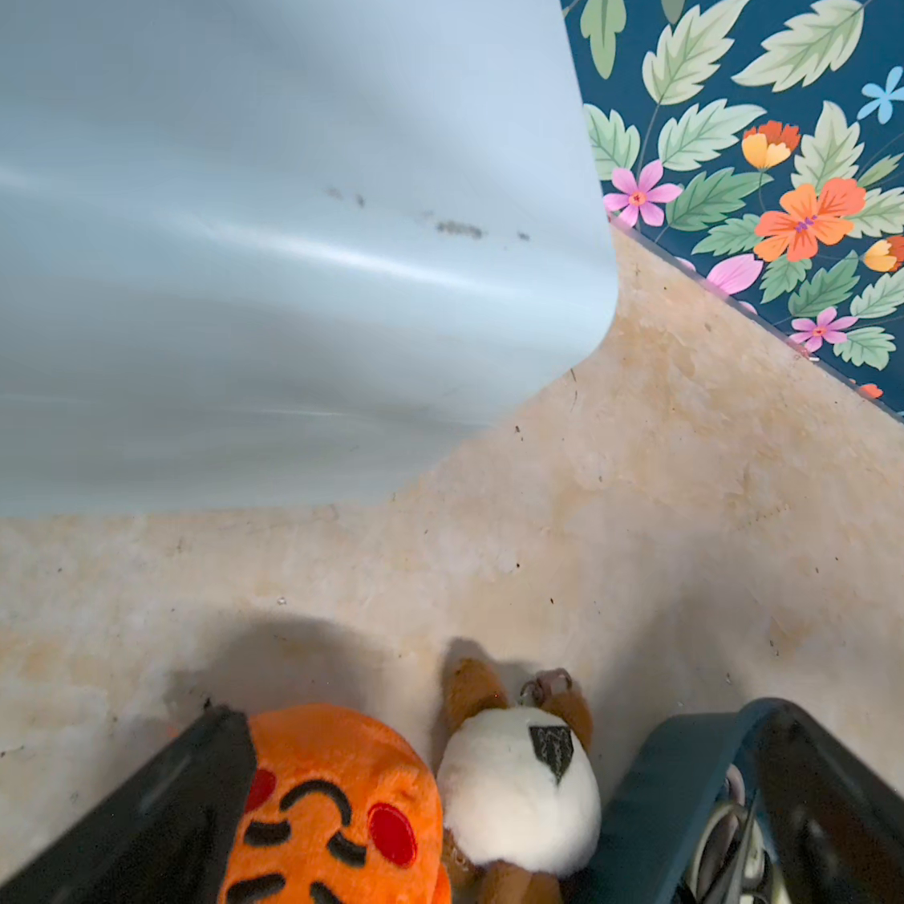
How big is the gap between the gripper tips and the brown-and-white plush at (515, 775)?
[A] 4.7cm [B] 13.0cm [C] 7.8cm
B
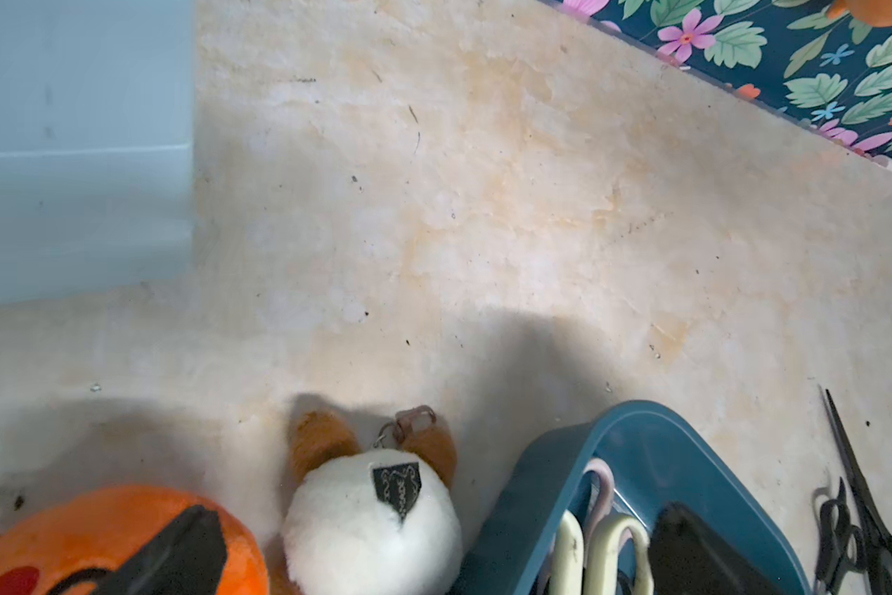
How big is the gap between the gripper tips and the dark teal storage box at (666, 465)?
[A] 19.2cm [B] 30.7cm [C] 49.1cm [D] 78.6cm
A
